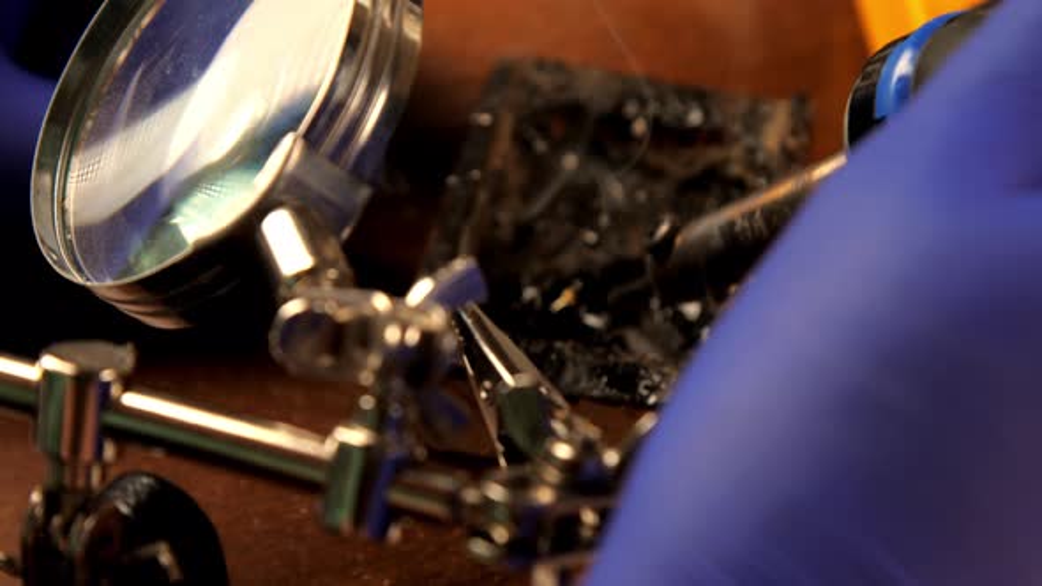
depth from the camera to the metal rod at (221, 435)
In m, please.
Close to 0.324 metres.
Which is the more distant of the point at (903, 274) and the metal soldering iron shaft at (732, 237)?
The metal soldering iron shaft at (732, 237) is farther.
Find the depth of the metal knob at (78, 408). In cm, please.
Somewhere near 33.6 centimetres.
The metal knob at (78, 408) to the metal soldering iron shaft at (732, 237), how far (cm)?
The distance is about 15.8 centimetres.
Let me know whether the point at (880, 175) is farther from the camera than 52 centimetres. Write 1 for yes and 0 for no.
0
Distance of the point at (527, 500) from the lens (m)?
0.307 metres or so.
